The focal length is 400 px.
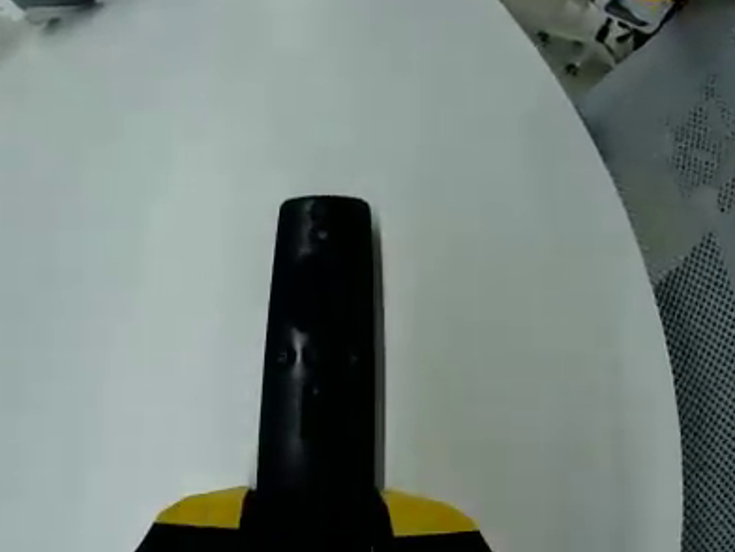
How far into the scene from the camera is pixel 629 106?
0.675 ft

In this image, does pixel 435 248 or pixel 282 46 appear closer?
pixel 435 248

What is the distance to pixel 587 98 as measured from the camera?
22.9 cm

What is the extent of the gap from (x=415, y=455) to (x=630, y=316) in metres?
0.126

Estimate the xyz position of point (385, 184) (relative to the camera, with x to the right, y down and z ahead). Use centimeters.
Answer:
(0.9, -4.2, 18.2)

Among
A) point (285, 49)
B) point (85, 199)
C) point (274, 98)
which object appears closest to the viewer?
point (85, 199)

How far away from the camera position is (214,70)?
21.9cm

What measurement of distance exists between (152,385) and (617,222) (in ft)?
0.791

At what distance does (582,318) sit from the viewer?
0.161m

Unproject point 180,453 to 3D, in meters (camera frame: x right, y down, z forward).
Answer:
(-0.065, 0.063, 0.120)

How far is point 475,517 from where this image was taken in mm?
120

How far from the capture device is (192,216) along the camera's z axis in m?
0.166

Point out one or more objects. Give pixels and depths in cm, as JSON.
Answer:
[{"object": "remote", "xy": [319, 374], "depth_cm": 11.5}]

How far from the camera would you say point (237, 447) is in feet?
0.406

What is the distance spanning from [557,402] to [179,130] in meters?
0.229

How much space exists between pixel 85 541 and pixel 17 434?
0.186 ft

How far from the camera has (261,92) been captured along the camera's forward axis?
0.685 feet

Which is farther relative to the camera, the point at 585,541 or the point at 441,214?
the point at 441,214
